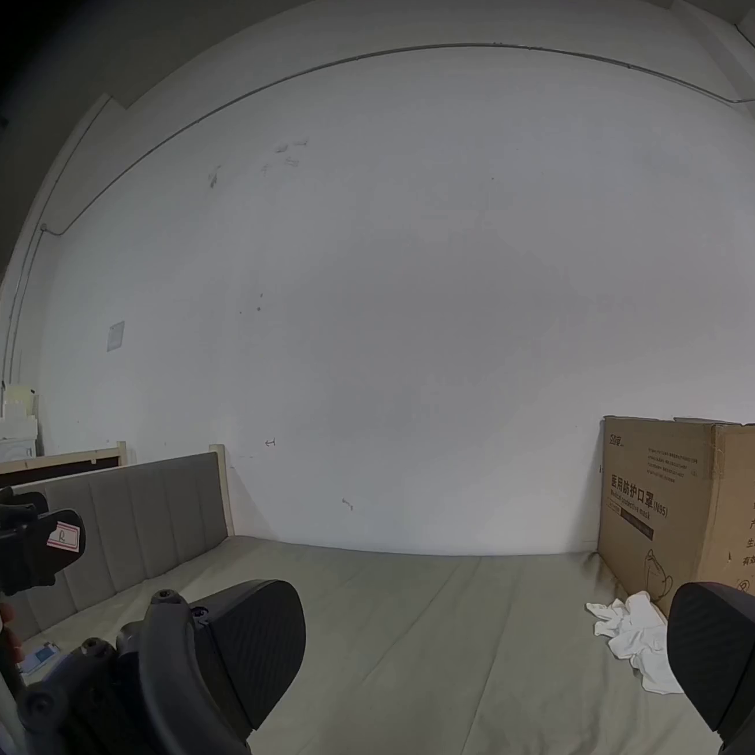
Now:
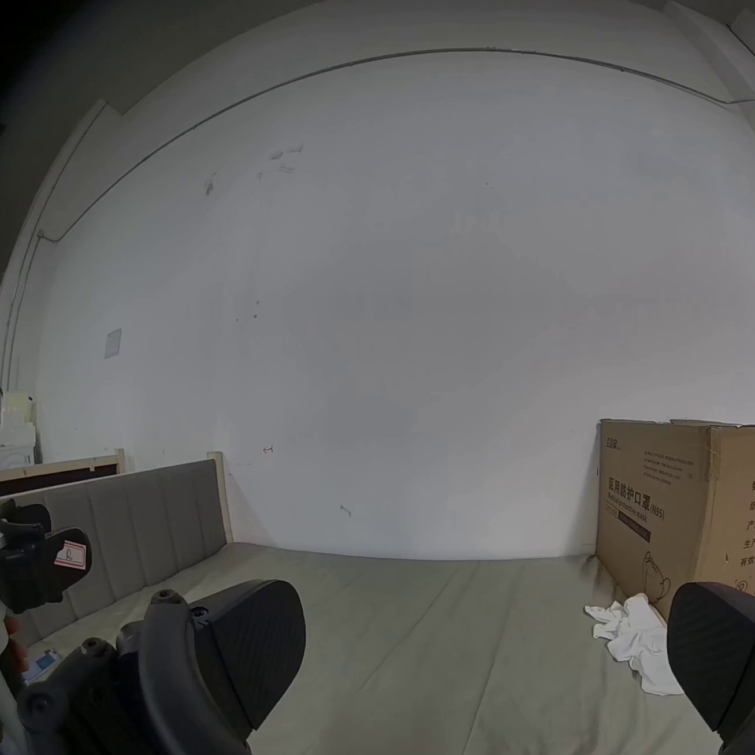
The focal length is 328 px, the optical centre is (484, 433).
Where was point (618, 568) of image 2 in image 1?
[620, 566]
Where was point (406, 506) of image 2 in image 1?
[407, 501]
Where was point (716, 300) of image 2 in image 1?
[720, 298]
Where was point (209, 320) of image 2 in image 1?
[212, 314]
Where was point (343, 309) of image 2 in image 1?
[347, 303]
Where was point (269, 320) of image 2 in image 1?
[272, 313]
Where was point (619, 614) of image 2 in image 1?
[620, 612]
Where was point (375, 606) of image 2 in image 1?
[375, 601]
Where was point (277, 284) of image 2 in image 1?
[280, 277]
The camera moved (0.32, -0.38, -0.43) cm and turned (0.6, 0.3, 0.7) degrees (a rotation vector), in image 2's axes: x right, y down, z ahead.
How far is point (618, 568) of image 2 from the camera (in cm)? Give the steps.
In image 1: (620, 566)
Lens distortion: too large to triangulate
Depth by eye ≈ 91.7 cm
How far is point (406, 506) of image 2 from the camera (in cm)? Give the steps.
In image 1: (407, 501)
Lens distortion: small
With the camera's turn undone = (407, 501) rotated by (-0.6, -0.3, -0.7) degrees = (406, 506)
Parallax in x = 406 − 406 = 0 px, too small to triangulate
Depth by eye ≈ 113.6 cm
